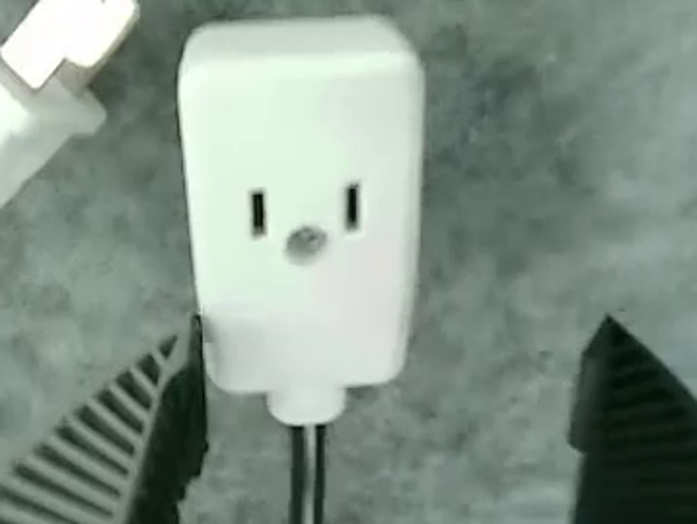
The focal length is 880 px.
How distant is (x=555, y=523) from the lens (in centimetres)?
16.1

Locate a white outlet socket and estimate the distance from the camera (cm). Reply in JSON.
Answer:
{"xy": [300, 197], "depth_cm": 10.4}

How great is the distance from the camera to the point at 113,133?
128mm

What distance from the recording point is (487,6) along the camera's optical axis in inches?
5.16

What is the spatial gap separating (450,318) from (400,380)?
1.3 centimetres

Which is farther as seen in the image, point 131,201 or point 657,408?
point 131,201

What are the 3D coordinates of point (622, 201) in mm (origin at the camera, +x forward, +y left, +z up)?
(145, -44, 10)

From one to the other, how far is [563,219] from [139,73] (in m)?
0.071

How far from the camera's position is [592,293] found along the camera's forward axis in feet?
0.489

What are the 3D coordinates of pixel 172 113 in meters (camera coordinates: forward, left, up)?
(0.128, 0.026, 0.022)

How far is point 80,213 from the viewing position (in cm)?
13.1

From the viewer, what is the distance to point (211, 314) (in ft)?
0.366

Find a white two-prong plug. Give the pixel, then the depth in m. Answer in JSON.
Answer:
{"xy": [4, 139], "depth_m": 0.111}

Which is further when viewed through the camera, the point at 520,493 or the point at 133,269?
the point at 520,493

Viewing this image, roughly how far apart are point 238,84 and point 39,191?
0.154 ft

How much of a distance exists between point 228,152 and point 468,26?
0.164 feet

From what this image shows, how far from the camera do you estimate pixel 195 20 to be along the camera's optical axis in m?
0.124

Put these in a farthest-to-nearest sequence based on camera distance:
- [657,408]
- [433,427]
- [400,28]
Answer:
[433,427]
[400,28]
[657,408]

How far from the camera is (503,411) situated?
153 millimetres
